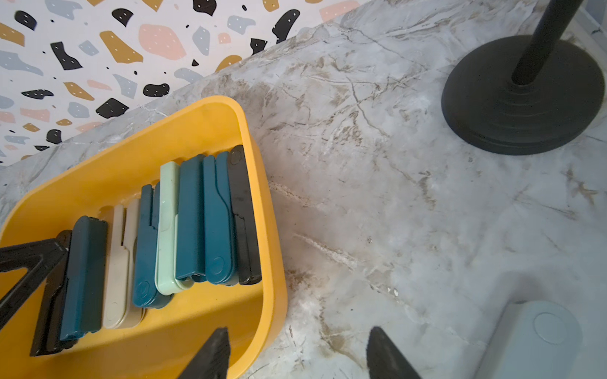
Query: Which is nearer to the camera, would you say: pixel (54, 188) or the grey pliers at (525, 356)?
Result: the grey pliers at (525, 356)
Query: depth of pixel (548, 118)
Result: 209 mm
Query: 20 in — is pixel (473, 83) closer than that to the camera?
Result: yes
